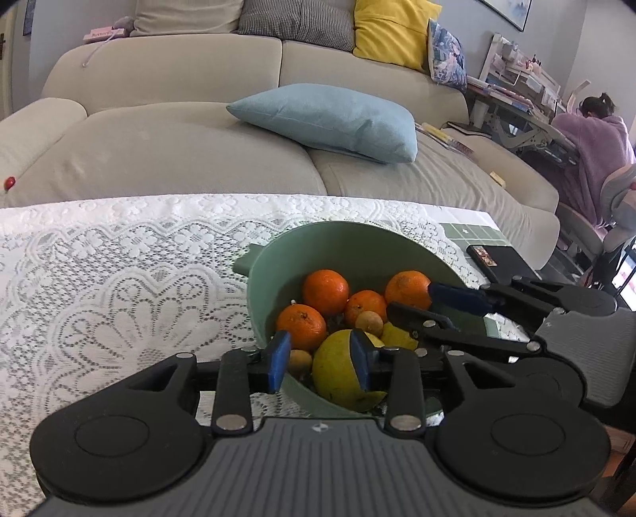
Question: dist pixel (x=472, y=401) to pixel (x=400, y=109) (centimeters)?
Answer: 85.1 cm.

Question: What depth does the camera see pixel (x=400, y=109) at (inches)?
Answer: 29.0 in.

